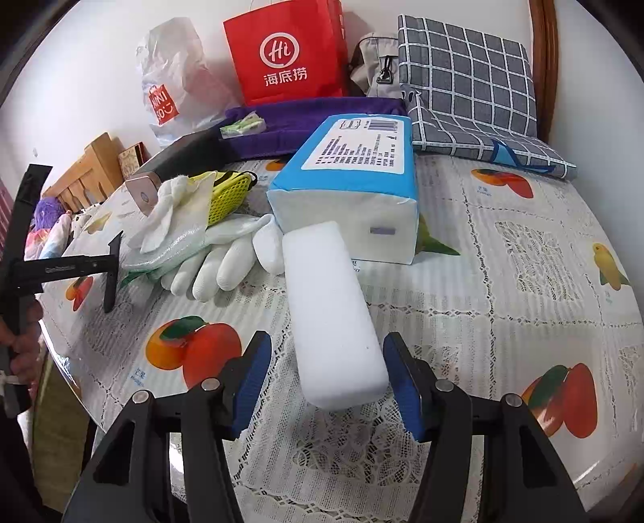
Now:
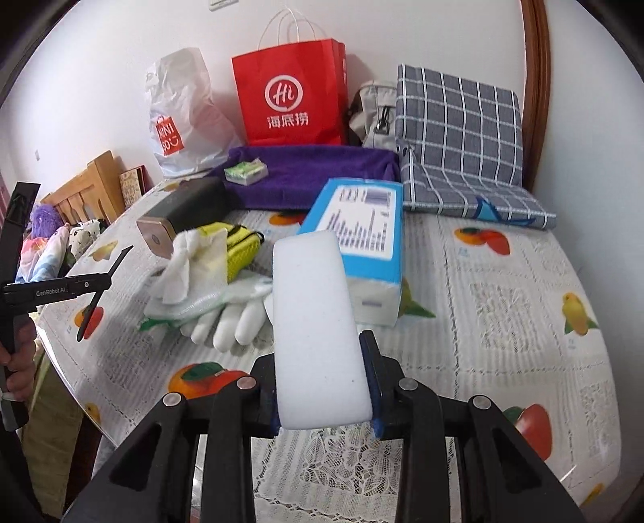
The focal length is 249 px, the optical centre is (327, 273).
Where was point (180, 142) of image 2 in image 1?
[175, 108]
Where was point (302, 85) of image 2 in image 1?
[299, 41]
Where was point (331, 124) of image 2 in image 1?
[331, 77]
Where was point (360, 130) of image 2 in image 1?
[362, 82]
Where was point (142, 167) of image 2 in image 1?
[140, 144]
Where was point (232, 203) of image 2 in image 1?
[227, 156]
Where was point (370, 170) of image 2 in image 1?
hidden
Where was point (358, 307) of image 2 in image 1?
[366, 239]
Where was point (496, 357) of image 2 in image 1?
[533, 304]
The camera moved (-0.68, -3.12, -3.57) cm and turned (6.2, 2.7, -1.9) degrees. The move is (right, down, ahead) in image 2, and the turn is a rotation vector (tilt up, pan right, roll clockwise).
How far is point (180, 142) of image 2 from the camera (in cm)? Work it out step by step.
In image 1: (175, 108)
Lens distortion: too large to triangulate
Depth by eye ~ 43.6 cm
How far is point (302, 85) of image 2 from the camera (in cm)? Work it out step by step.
In image 1: (299, 41)
Lens distortion: too large to triangulate
Depth by eye ~ 39.9 cm
